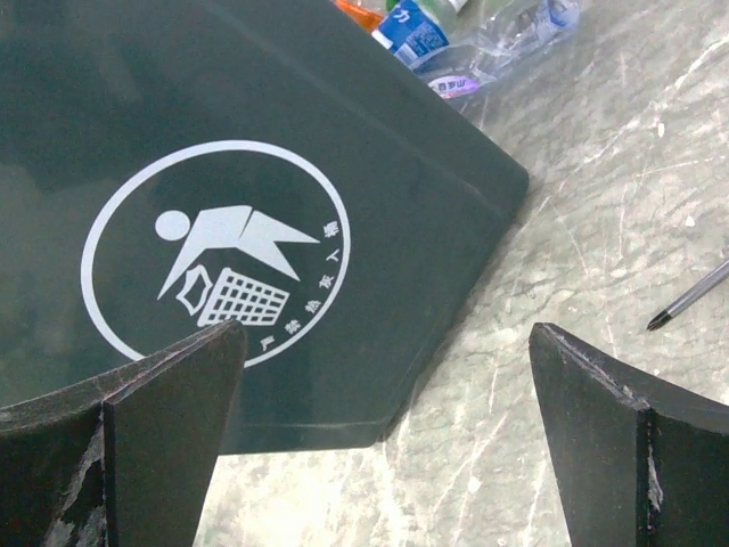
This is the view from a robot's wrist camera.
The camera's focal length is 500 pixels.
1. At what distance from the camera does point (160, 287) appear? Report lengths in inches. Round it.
It's about 9 in away.
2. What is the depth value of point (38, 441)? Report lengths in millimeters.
Its depth is about 71 mm.
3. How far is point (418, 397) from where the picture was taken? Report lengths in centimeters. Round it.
40 cm from the camera.
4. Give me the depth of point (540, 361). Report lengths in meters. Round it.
About 0.13 m.
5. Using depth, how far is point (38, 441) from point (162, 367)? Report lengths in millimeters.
Just about 36 mm.
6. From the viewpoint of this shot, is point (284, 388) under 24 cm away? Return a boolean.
false
